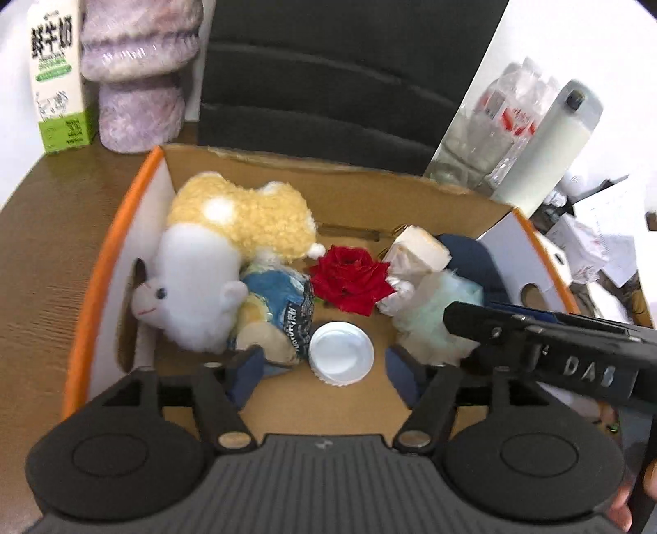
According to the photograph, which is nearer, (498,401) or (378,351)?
(498,401)

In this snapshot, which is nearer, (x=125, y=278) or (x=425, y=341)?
(x=125, y=278)

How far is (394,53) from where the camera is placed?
22.0 centimetres

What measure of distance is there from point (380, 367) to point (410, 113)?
0.242 meters

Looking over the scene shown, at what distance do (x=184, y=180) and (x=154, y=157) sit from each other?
0.030m

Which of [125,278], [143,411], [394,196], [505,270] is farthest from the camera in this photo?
[505,270]

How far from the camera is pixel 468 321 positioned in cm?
13.0

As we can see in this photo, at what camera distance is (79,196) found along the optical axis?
216 millimetres

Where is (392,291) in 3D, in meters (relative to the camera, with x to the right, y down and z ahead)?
(0.046, 0.012, 0.206)

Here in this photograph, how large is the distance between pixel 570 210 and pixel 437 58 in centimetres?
43.5

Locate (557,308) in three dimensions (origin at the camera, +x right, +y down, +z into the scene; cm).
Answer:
(20.2, 3.0, 20.6)

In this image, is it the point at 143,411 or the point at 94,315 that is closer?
the point at 143,411

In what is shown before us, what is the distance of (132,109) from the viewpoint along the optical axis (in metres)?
0.229

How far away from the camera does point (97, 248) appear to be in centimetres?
19.4

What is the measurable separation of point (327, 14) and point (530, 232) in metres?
0.271

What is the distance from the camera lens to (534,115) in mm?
300

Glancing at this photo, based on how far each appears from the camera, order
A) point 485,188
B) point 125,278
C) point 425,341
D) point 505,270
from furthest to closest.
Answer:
point 485,188 > point 505,270 > point 425,341 > point 125,278

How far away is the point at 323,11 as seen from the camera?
0.611 feet

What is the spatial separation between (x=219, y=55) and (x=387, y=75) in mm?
155

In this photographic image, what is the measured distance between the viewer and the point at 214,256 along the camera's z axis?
6.33 inches

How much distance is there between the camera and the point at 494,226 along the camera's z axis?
28.0cm

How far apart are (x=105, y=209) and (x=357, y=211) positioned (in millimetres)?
224

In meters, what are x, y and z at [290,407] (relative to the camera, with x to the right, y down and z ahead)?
(-0.021, 0.081, 0.172)
